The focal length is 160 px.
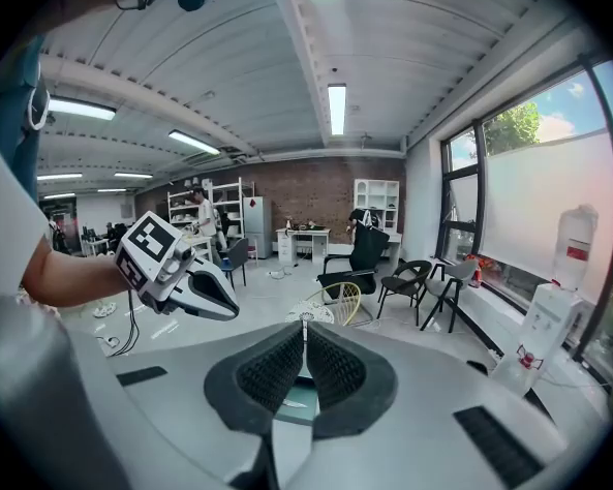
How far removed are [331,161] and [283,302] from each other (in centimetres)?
362.7

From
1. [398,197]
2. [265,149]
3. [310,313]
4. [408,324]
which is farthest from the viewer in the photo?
[265,149]

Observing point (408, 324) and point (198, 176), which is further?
point (198, 176)

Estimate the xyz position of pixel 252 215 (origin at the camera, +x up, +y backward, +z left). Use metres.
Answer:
(0.761, -3.872, 1.387)

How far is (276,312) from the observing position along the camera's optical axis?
76.96 inches

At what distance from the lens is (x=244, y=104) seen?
6.674 ft

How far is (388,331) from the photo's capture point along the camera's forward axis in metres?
1.521

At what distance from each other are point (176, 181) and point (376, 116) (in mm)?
6652

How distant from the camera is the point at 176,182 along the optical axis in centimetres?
460.4

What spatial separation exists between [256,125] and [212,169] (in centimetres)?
257.2

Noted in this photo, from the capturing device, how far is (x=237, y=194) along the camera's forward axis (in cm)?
439.4

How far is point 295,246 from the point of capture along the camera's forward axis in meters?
4.259

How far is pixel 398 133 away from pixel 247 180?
4.245 meters

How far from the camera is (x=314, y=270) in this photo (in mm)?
3425

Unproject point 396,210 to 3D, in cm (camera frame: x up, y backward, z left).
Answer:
(85.6, -353.6, -223.3)

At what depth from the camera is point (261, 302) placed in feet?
7.150

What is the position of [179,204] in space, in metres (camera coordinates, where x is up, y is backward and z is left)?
(1.431, -4.488, 4.460)

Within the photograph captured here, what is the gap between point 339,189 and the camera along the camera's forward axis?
4.006 metres

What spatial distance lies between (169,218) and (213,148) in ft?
12.188

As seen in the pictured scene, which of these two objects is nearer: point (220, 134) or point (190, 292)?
point (190, 292)

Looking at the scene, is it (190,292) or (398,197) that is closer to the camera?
(190,292)

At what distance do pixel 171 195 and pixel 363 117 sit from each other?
6087 millimetres

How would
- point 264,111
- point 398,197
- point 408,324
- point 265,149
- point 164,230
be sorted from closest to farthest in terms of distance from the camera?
point 164,230 < point 408,324 < point 264,111 < point 398,197 < point 265,149
